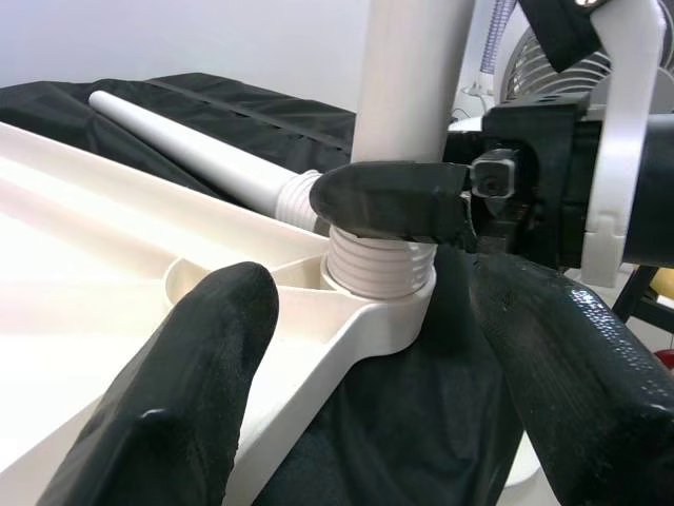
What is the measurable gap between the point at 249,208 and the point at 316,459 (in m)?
0.17

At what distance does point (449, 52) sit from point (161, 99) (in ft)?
1.39

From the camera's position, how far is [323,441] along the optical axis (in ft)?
0.53

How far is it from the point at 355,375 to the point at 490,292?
11.1 cm

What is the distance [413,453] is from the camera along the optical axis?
161mm

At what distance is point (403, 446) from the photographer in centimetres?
16.3

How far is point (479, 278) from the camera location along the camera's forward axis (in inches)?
3.83

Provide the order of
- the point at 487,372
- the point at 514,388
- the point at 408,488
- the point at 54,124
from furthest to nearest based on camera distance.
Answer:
the point at 54,124 → the point at 487,372 → the point at 408,488 → the point at 514,388

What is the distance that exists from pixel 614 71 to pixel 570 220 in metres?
0.04

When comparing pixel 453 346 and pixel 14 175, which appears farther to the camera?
pixel 14 175

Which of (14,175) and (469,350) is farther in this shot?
(14,175)

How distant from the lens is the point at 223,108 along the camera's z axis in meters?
0.48

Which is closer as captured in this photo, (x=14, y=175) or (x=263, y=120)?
(x=14, y=175)

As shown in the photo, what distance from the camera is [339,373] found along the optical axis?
0.574ft

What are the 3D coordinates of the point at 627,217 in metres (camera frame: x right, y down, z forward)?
(0.073, -0.009, 0.110)

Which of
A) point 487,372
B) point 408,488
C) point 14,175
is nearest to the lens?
point 408,488

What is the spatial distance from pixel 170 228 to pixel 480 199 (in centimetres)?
17.7

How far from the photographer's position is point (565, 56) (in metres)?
0.12

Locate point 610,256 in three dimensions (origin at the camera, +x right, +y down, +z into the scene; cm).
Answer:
(7.3, 0.2, 11.6)

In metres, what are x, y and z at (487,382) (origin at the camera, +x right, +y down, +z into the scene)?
(0.064, 0.058, 0.190)

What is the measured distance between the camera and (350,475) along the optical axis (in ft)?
0.50

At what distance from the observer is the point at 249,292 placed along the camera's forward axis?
0.288ft

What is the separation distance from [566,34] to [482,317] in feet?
0.26
